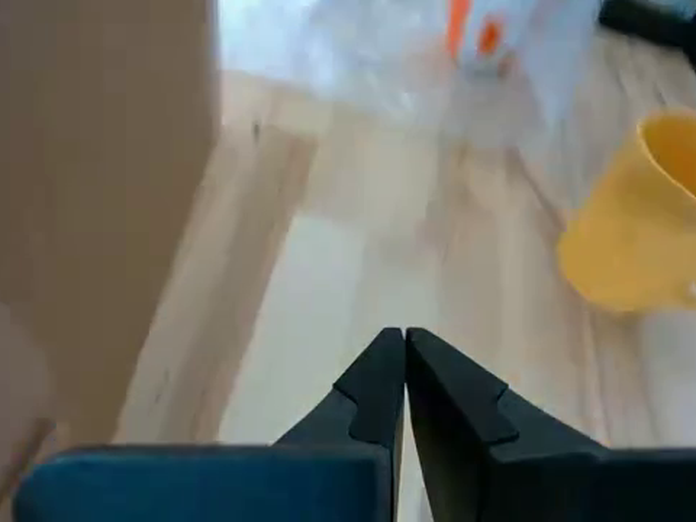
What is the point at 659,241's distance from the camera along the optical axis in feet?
0.760

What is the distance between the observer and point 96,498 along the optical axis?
0.036m

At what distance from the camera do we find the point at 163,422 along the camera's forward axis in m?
0.195

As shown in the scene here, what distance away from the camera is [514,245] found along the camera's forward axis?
284 mm

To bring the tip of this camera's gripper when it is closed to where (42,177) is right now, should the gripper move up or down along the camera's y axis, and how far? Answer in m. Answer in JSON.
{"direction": "up", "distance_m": 0.045}

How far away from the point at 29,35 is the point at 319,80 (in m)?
0.242

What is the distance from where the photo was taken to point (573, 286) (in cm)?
27.6

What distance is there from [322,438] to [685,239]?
0.238 m

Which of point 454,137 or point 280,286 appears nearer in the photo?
point 280,286

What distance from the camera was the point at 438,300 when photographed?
0.249m

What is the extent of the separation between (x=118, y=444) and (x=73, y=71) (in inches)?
5.42

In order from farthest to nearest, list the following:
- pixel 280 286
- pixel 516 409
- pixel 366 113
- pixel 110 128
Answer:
pixel 366 113 > pixel 280 286 > pixel 110 128 > pixel 516 409

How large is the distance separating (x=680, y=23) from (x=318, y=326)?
0.585 metres

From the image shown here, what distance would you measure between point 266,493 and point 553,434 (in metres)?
0.041

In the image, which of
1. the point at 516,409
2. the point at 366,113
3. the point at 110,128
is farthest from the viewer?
the point at 366,113

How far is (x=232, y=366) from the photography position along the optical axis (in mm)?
214

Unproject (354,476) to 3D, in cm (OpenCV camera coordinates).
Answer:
(0.1, 1.6, 3.5)

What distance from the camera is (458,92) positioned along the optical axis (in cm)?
37.4

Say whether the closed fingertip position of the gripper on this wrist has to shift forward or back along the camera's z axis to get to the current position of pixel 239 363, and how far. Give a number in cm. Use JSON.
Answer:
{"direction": "forward", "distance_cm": 10.6}

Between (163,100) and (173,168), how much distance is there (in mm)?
34

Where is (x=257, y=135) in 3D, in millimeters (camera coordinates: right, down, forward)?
(-57, -79, 301)

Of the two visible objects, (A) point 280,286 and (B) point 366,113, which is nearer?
(A) point 280,286

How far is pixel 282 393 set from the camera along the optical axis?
0.211 meters

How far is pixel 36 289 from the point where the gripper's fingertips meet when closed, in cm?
11.4

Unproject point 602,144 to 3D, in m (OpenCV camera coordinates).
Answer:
(0.203, -0.093, 0.368)

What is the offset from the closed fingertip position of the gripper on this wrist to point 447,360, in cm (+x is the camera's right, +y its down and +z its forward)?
(0.5, -0.2, -2.4)
